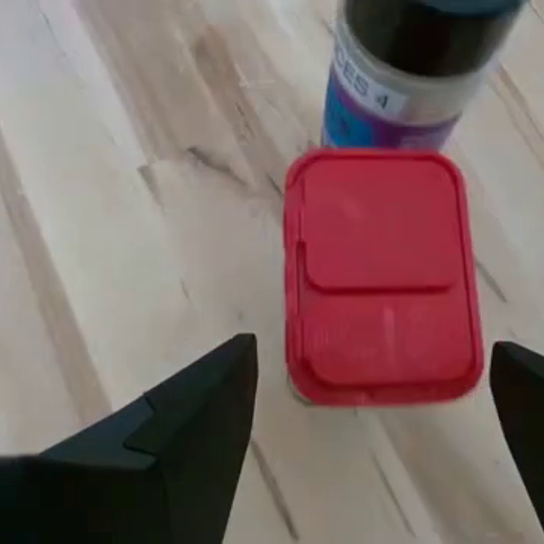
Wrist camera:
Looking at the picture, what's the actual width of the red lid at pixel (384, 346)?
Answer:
That'd be about 4.6 centimeters.
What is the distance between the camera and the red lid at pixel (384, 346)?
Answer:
11.5 centimeters.
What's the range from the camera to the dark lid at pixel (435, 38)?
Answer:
Roughly 11.2 centimeters from the viewpoint.
